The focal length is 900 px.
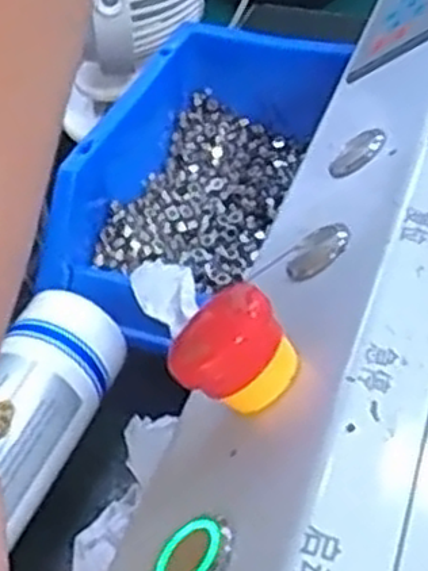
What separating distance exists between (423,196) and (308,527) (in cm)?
10.8

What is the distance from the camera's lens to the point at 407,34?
0.347 metres

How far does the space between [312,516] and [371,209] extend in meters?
0.107

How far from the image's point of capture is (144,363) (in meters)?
0.403

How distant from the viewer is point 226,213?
0.452m

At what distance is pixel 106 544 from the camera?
0.330 m

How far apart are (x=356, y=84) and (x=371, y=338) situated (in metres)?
0.165

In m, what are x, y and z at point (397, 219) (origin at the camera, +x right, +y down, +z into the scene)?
(0.050, -0.018, 0.246)

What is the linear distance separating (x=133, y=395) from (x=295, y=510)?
0.226 m

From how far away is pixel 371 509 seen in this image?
0.600 feet

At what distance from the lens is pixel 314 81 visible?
0.477 meters

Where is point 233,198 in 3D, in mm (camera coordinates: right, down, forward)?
(10, -45, 460)

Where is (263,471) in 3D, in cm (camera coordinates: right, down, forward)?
(1.1, 4.0, 20.4)

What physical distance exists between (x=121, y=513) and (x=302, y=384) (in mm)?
143

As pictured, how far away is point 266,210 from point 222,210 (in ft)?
0.072

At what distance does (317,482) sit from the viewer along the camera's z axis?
18.8 cm

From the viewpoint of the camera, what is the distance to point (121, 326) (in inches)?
15.09

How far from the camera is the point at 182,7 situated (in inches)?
21.88
